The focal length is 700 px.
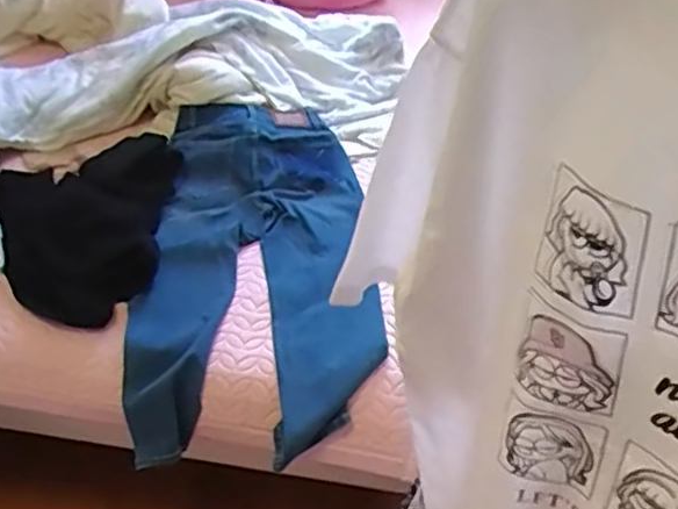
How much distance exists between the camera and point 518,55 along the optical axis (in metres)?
0.35

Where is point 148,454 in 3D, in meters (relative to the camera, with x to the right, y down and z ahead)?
(-0.296, 0.311, 1.061)

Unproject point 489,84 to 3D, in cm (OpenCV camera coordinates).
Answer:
(7.6, -8.6, 35.9)

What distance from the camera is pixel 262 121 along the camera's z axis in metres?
1.43

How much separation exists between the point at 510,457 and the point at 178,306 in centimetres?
81.5

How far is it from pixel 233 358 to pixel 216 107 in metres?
0.57

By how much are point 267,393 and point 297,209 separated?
36.6cm

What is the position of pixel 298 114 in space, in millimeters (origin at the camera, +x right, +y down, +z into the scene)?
(-85, -294, 1468)

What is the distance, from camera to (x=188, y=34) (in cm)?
142.3

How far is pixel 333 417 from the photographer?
1048mm

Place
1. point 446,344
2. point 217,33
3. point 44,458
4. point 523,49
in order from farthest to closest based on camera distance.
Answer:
point 217,33, point 44,458, point 446,344, point 523,49

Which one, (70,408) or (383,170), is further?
(70,408)

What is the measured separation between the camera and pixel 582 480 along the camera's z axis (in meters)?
0.41

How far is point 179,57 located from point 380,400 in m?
0.81

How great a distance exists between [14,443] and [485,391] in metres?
0.99

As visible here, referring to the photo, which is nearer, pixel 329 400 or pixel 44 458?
pixel 329 400

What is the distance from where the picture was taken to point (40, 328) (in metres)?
1.12

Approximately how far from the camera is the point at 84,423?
3.726ft

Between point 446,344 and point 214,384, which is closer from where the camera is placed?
point 446,344

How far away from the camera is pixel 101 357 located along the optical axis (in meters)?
1.10

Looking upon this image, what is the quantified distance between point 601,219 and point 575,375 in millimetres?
92

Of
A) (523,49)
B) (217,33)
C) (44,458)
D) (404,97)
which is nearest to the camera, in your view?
(523,49)

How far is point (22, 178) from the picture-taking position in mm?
1366
